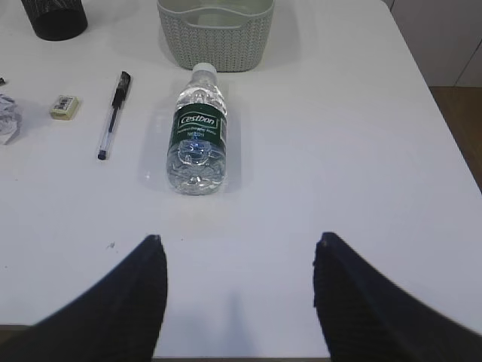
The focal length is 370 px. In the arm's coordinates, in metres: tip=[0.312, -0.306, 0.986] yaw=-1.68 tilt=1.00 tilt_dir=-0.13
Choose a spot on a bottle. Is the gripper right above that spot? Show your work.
Bottle: pixel (199, 132)
Going straight down, the gripper lands at: (226, 342)
Error right in the image ≈ -0.029 m
Error up in the image ≈ 0.187 m
Image right, in the arm's axes = (cos(yaw), sin(yaw)) = (cos(-1.68), sin(-1.68)) = (-0.109, -0.994)
Image up, in the arm's axes = (-sin(yaw), cos(yaw)) = (0.994, -0.109)
Move = error right * image right + error up * image up = -0.029 * (-0.109, -0.994) + 0.187 * (0.994, -0.109) = (0.189, 0.008) m
New position = tip + move = (0.312, -0.306) + (0.189, 0.008) = (0.501, -0.298) m
Length of the move = sqrt(0.189^2 + 0.008^2) = 0.189 m
Lined up (within 0.02 m)? 0.189 >= 0.02, so no
